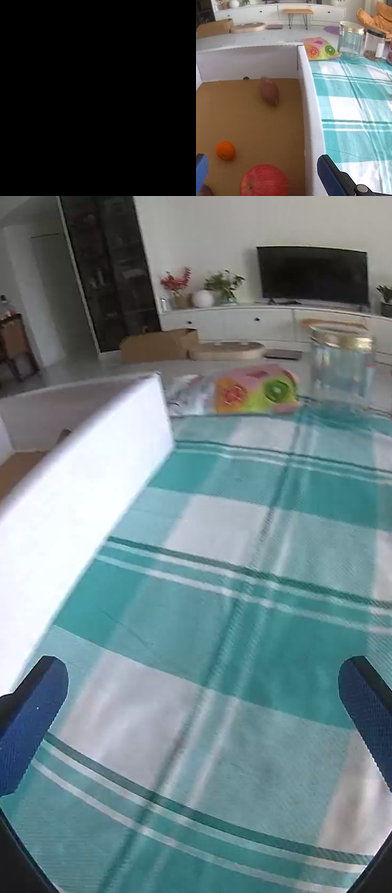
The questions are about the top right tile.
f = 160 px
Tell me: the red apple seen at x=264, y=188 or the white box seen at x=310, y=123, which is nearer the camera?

The red apple is closer to the camera.

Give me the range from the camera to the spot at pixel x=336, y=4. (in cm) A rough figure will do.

The spot at pixel x=336, y=4 sits about 234 centimetres away.

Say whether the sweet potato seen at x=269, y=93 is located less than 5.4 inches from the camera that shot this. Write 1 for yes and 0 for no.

0

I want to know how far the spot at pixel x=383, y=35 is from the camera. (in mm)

Close to 493 millimetres.

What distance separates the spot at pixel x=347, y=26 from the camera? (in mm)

471 millimetres or so.

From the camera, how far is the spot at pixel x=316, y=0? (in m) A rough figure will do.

The camera is 2.36 metres from the spot at pixel x=316, y=0.

